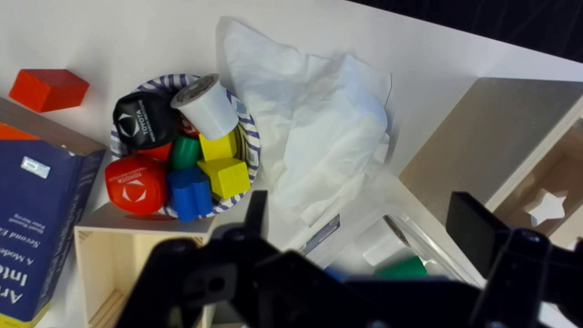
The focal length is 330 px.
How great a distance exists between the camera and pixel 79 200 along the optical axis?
0.361m

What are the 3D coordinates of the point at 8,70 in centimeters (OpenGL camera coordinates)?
(-29.1, 9.6, -34.1)

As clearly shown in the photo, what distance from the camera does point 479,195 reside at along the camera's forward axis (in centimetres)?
25.8

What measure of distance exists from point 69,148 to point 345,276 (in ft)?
1.088

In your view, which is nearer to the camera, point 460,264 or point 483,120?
point 483,120

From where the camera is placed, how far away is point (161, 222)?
0.343 metres

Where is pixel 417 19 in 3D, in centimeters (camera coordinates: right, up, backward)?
(12.7, 14.9, -34.3)

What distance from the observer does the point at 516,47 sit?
1.154 feet

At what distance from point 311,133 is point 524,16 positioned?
3.598ft

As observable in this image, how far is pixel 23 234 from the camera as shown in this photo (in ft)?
1.135

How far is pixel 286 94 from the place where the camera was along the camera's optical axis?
1.123ft

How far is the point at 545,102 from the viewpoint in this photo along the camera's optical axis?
0.252 metres

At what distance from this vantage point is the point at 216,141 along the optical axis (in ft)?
1.096

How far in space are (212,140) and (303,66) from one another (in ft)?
0.400

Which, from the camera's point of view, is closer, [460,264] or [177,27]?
[177,27]

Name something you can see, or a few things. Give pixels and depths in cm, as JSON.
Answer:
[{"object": "patterned bowl", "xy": [250, 141], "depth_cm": 33.1}, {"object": "wooden shape box", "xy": [469, 136], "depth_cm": 31.4}]

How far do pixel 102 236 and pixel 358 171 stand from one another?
28.5 cm

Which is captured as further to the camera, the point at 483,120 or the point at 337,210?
the point at 337,210
